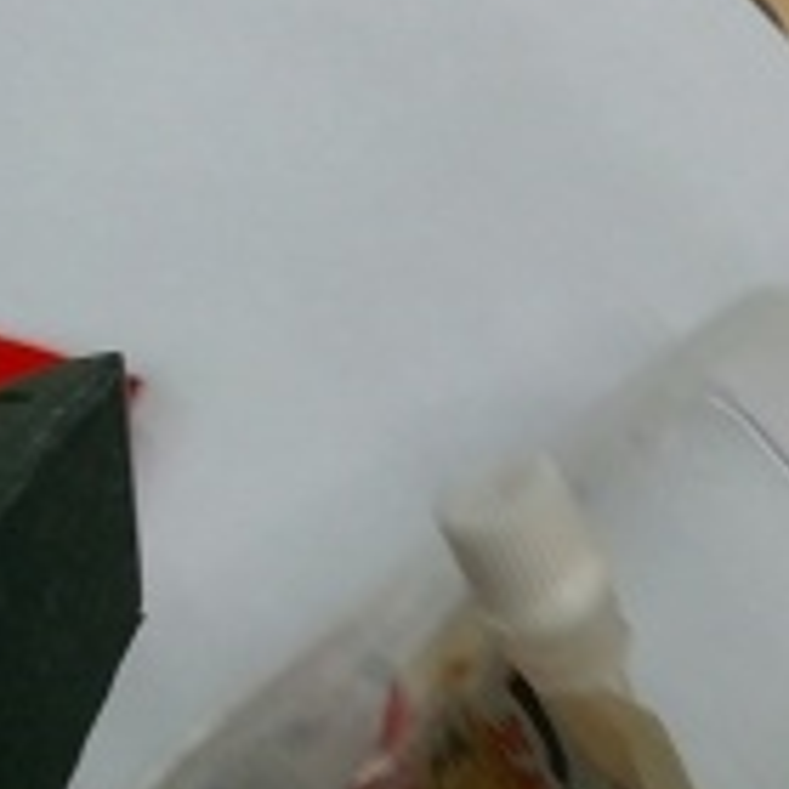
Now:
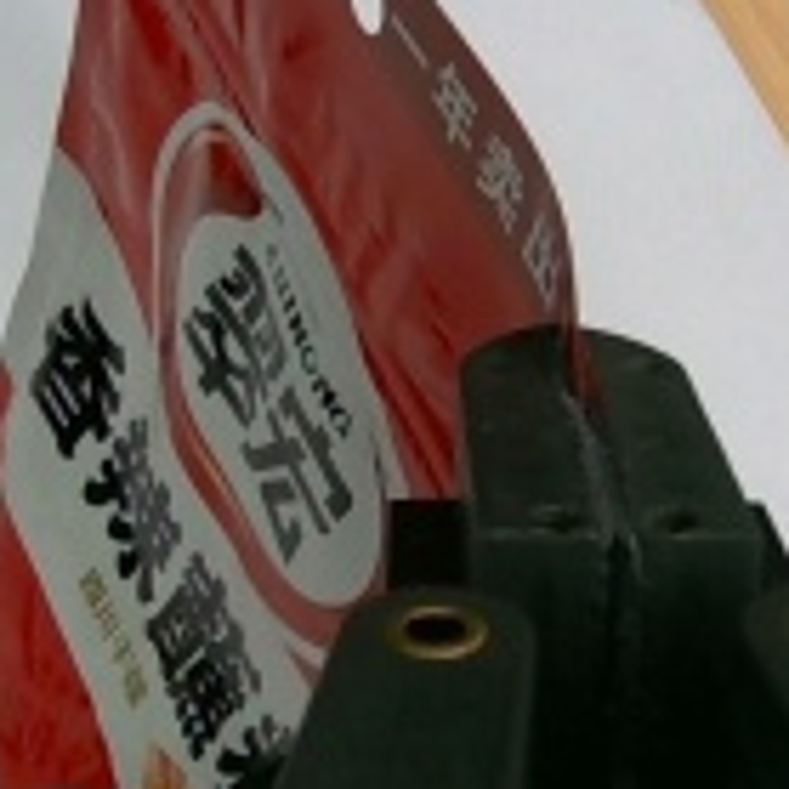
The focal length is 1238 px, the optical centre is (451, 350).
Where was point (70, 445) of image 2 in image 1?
out of view
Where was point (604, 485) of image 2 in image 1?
on the gripper
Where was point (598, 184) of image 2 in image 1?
out of view
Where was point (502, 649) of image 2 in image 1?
on the gripper
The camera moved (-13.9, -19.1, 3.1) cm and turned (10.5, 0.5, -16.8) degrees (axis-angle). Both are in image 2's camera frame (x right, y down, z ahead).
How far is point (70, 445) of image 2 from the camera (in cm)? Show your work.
Match in image 1: out of view, so can't triangulate
Estimated depth ≈ 21.3 cm
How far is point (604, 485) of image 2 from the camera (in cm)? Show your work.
Match in image 1: it moves with the camera, so can't triangulate
Estimated depth ≈ 8.7 cm
